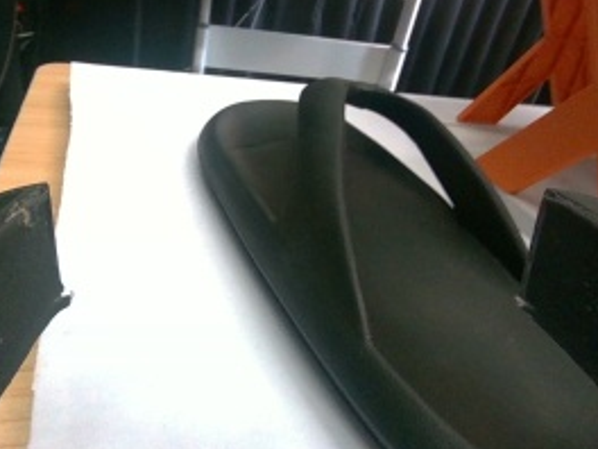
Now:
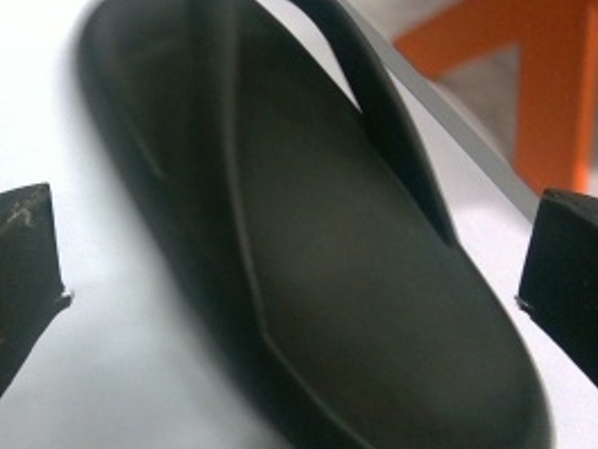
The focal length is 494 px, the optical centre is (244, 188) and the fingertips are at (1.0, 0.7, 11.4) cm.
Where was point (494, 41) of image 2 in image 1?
[572, 154]
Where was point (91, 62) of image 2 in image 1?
[212, 147]
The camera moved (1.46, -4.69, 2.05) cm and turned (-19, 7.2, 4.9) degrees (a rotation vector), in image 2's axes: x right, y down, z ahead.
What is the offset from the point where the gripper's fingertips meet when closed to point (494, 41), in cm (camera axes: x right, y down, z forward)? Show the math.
Match in image 1: (572, 154)
Lens distortion: small
Without the rotation = (572, 154) rotated by (19, -7.2, -4.9) degrees = (502, -39)
Shift in y = -39 - 41 = -80 px
Pixels from centre = -39 - 188 = -227 px
Depth = (focal length × move down - pixels from centre × move ahead) / shift = (494 × (-4.69) - (-227) × 2.05) / (-80) = (-2316.86 - (-465.35)) / (-80) = -1851.51 / (-80) = 23.1 cm
Right of the camera ≈ 11.8 cm
Down from the camera ≈ -7.0 cm
Offset = (right, down, depth) - fingertips = (11.8, -7.0, 23.1) - (1.0, 0.7, 11.4) = (10.8, -7.7, 11.7) cm
Would closing now pinch that exact spot? no
